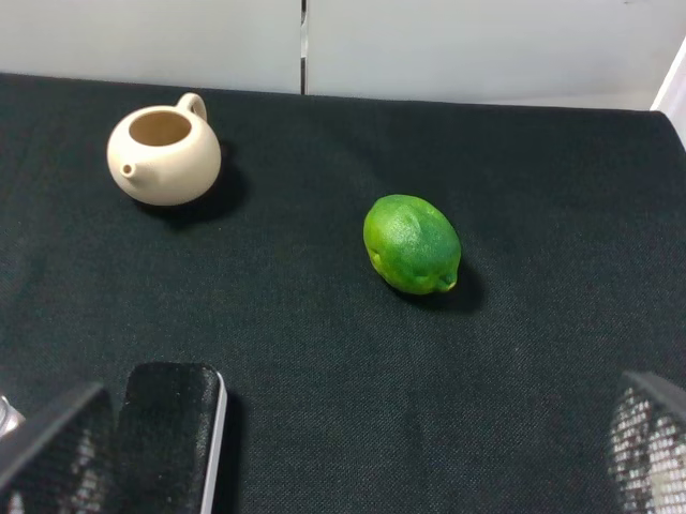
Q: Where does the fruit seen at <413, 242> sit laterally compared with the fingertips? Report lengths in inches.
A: Right by 2.1 in.
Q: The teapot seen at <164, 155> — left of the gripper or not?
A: Yes.
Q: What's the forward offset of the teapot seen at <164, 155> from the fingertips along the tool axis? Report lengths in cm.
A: 37.9 cm.
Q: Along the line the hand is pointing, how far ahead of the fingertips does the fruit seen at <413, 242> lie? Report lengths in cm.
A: 31.6 cm.
